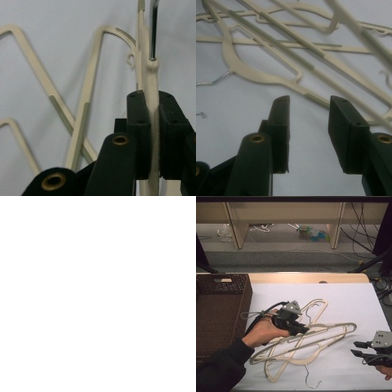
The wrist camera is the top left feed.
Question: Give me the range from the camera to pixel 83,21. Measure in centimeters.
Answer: 32.7 cm

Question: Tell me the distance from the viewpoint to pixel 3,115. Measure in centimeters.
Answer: 25.9 cm

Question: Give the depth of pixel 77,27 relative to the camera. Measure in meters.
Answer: 0.320 m

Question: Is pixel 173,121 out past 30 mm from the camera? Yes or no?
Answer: yes

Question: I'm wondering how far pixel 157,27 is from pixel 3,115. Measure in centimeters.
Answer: 25.1 cm

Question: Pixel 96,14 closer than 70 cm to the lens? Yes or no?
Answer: yes

